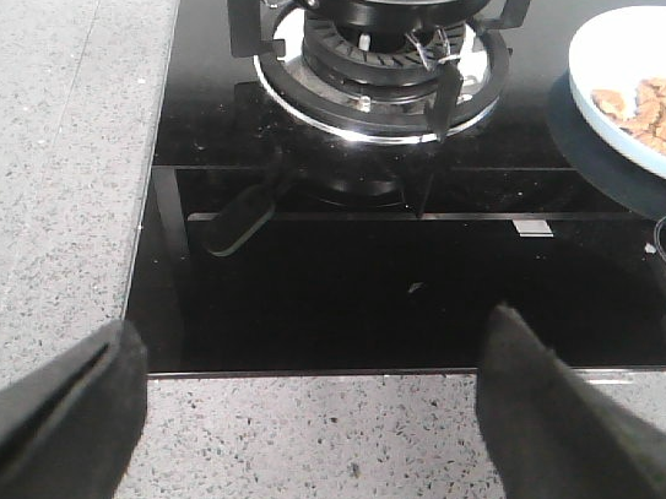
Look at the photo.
Q1. How far off is the spot at (643, 269) from whoever took this picture, in millimetres? Format: JSON
A1. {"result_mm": 335}

Q2. How far back from the lens is the spot at (530, 373), in millimetres? Format: JSON
A2. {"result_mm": 97}

Q3. Report the depth value at the spot at (563, 129). Answer in millimetres. Format: JSON
A3. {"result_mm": 400}

Q4. From where this photo was taken, how far away is the spot at (564, 454), in millimetres? Format: JSON
A4. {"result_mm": 86}

